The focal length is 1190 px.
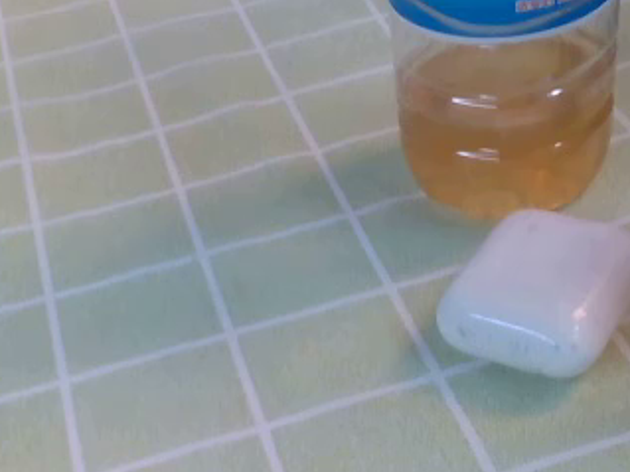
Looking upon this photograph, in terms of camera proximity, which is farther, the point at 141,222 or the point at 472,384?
the point at 141,222

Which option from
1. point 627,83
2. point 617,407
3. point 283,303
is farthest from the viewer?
point 627,83

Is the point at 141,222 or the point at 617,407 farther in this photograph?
the point at 141,222

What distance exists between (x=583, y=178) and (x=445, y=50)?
0.064 meters

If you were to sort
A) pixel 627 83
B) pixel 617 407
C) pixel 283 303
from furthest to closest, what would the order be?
pixel 627 83 → pixel 283 303 → pixel 617 407

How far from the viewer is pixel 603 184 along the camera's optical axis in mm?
368

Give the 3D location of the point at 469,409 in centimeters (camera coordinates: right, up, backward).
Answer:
(3.9, -4.4, -30.1)

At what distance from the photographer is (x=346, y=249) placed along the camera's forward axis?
0.361 m

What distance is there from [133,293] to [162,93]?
0.387 ft

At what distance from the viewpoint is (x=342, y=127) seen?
418 millimetres

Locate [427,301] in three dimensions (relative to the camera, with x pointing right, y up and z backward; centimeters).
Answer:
(3.2, -1.8, -33.8)

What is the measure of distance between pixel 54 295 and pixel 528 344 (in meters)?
0.150

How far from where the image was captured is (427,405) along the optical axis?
11.98 inches

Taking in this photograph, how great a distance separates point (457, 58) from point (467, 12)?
1.4cm

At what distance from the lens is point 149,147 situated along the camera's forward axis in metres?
0.426

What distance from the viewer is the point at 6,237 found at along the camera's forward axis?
1.292 ft

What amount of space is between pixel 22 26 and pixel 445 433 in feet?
1.006

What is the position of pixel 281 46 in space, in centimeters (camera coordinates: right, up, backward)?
(-1.3, 7.3, -47.0)

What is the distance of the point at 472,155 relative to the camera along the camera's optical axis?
34.7cm

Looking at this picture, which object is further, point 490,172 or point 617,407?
point 490,172

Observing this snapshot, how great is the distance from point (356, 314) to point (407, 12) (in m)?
0.084

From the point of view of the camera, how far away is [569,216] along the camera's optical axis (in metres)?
0.330

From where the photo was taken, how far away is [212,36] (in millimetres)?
487
